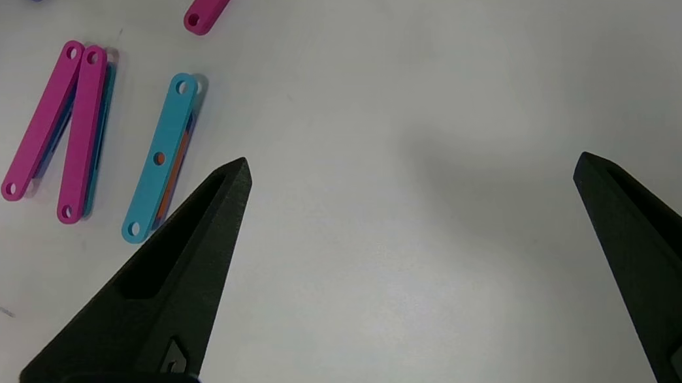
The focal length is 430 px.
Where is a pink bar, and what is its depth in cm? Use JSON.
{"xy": [21, 173], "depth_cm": 31.4}
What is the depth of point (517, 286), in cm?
23.1
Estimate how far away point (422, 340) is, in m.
0.241
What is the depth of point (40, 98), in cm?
33.0
